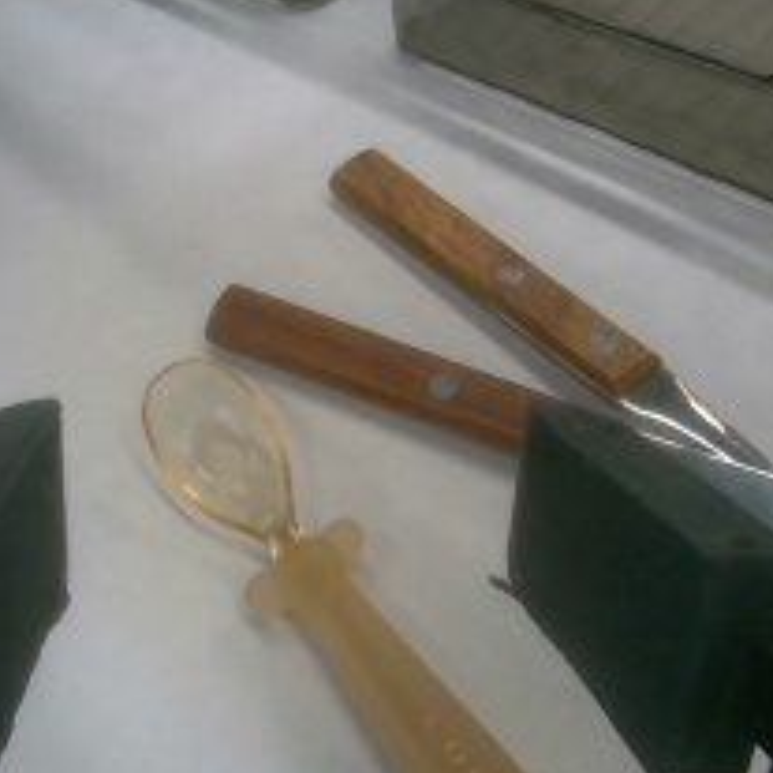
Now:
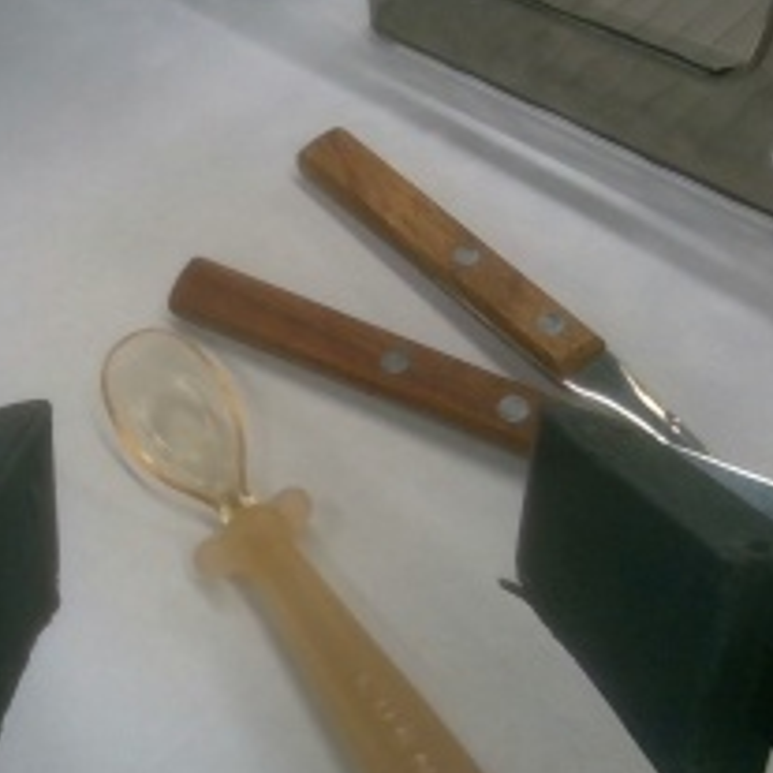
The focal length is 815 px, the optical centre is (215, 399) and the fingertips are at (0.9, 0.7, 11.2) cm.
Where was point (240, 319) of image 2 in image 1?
[280, 346]
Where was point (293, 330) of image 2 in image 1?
[335, 356]
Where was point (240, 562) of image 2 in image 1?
[293, 597]
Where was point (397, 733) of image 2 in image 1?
out of view
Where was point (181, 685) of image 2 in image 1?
[235, 726]
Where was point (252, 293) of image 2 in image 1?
[291, 319]
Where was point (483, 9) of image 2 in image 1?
[512, 23]
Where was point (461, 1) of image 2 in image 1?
[488, 17]
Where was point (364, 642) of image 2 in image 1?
[427, 680]
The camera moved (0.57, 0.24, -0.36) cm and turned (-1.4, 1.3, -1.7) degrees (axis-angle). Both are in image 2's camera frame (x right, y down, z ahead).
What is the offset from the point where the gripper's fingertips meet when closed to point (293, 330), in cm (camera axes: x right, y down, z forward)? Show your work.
In image 1: (335, 356)
Lens distortion: small
Corrected for the turn = (335, 356) rotated by (1.4, -1.3, 1.7) degrees = (318, 339)
Parallax in x = 318 - 293 = 25 px
Pixels from centre = 318 - 215 = 103 px
Depth = (focal length * move right - pixels from centre * move ahead) / parallax = (815 * 0.57 - 103 * (-0.36)) / 25 = (464.55 - (-37.08)) / 25 = 501.63 / 25 = 20.1 cm
Right of the camera = (x - centre x) * depth / focal length = (293 - 215) * 20.1 / 815 = 1.9 cm
Down from the camera = (y - centre y) * depth / focal length = (330 - 399) * 20.1 / 815 = -1.7 cm
From the fingertips = (right, down, depth) - fingertips = (1.9, -1.7, 20.1) - (0.9, 0.7, 11.2) = (1.0, -2.4, 8.9) cm
If I closed now, would that point be between the fingertips? no
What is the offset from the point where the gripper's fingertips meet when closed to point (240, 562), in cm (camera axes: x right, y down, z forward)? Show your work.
In image 1: (293, 597)
Lens distortion: small
Corrected for the turn = (293, 597) rotated by (1.4, -1.3, 1.7) degrees = (268, 578)
Parallax in x = 268 - 240 = 28 px
Pixels from centre = 268 - 215 = 53 px
Depth = (focal length * move right - pixels from centre * move ahead) / parallax = (815 * 0.57 - 53 * (-0.36)) / 28 = (464.55 - (-19.08)) / 28 = 483.63 / 28 = 17.3 cm
Right of the camera = (x - centre x) * depth / focal length = (240 - 215) * 17.3 / 815 = 0.5 cm
Down from the camera = (y - centre y) * depth / focal length = (562 - 399) * 17.3 / 815 = 3.5 cm
From the fingertips = (right, down, depth) - fingertips = (0.5, 3.5, 17.3) - (0.9, 0.7, 11.2) = (-0.4, 2.8, 6.1) cm
If I closed now, would that point be between the fingertips? no
